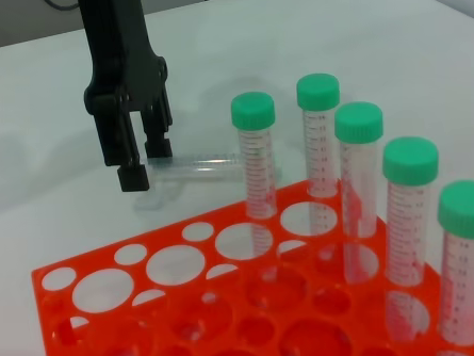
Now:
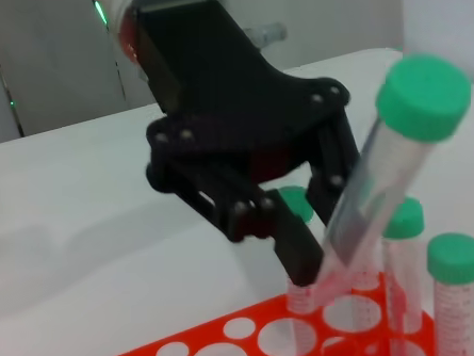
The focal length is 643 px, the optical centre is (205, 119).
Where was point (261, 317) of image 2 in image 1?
[220, 221]
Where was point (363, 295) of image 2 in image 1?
[321, 202]
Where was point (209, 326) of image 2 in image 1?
[168, 230]
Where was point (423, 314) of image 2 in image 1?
[377, 219]
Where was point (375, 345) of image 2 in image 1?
[330, 250]
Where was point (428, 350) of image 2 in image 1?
[380, 252]
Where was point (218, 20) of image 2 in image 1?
moved
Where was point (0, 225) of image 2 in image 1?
out of view
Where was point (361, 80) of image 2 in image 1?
[336, 0]
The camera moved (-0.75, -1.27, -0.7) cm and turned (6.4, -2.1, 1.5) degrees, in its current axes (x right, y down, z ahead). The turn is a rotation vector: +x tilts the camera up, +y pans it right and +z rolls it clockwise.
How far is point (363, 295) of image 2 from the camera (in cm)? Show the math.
Same point in image 1: (321, 202)
Lens distortion: small
With the camera's turn undone = (321, 202) rotated by (-6.4, 2.1, -1.5) degrees = (351, 274)
Disparity in y = 274 - 295 = -21 px
Pixels from centre = 274 - 119 = 155 px
Depth = (focal length * move down - pixels from centre * move ahead) / disparity = (643 * (-1.27) - 155 * (-0.7)) / (-21) = (-816.61 - (-108.5)) / (-21) = -708.11 / (-21) = 33.7 cm
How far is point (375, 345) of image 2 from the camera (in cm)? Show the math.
Same point in image 1: (330, 250)
Lens distortion: small
With the camera's turn undone = (330, 250) rotated by (-6.4, 2.1, -1.5) degrees = (363, 324)
Disparity in y = 324 - 345 = -21 px
Pixels from centre = 324 - 119 = 205 px
Depth = (focal length * move down - pixels from centre * move ahead) / disparity = (643 * (-1.27) - 205 * (-0.7)) / (-21) = (-816.61 - (-143.5)) / (-21) = -673.11 / (-21) = 32.1 cm
